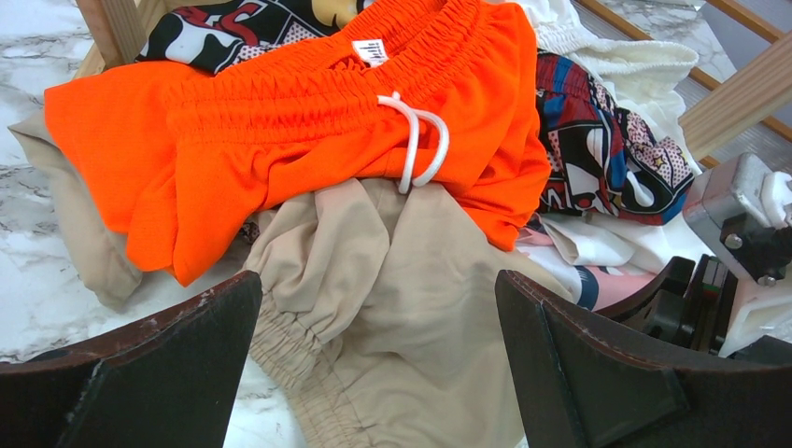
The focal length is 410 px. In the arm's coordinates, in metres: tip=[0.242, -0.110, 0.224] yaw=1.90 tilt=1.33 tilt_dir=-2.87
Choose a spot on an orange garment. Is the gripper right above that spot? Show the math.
Orange garment: at (280, 140)
Going straight down, the gripper lands at: (329, 355)
Gap right in the image ≈ -0.051 m
Gap up in the image ≈ 0.123 m
Image right, in the arm's axes = (cos(yaw), sin(yaw)) = (cos(1.90), sin(1.90)) = (-0.323, 0.946)
Image up, in the arm's axes = (-sin(yaw), cos(yaw)) = (-0.946, -0.323)
Move = gap right * image right + gap up * image up = -0.051 * (-0.323, 0.946) + 0.123 * (-0.946, -0.323) = (-0.100, -0.088) m
Target = tip + move = (0.242, -0.110) + (-0.100, -0.088) = (0.142, -0.198) m
Length of the move = sqrt((-0.100)^2 + (-0.088)^2) = 0.133 m
Lined up (within 0.02 m)? 0.133 >= 0.02, so no
